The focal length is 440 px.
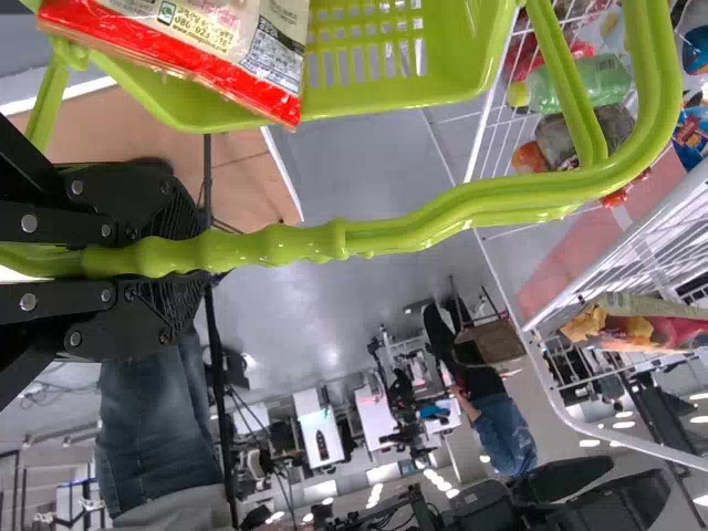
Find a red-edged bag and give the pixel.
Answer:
(189,50)

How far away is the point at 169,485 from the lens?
98.5cm

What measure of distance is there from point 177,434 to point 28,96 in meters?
0.928

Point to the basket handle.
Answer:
[420,230]

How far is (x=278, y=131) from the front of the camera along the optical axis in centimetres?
153.7

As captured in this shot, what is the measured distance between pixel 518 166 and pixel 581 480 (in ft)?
1.656

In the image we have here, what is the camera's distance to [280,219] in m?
1.763

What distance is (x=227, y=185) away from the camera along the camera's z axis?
1.504m

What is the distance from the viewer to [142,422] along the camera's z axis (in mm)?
1000

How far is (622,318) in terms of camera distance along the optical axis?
575 mm

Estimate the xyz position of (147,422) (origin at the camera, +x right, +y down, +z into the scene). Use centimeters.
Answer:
(-47.9, 37.5, 100.4)

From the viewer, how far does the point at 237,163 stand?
1.427 meters

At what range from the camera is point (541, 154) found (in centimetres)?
67.8

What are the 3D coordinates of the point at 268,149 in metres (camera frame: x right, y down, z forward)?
(-0.276, -0.361, 1.409)

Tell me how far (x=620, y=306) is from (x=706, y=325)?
0.339 ft
